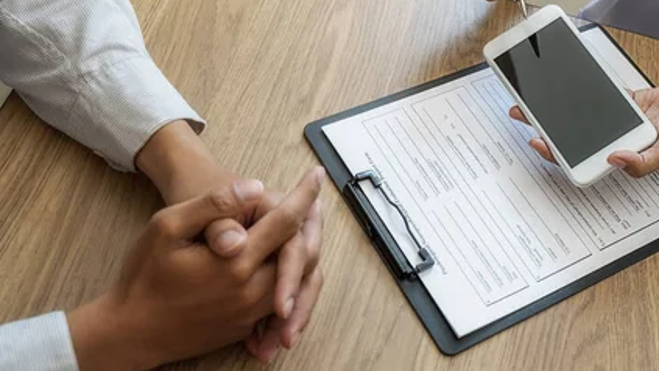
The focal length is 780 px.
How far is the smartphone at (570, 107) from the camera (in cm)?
75.4
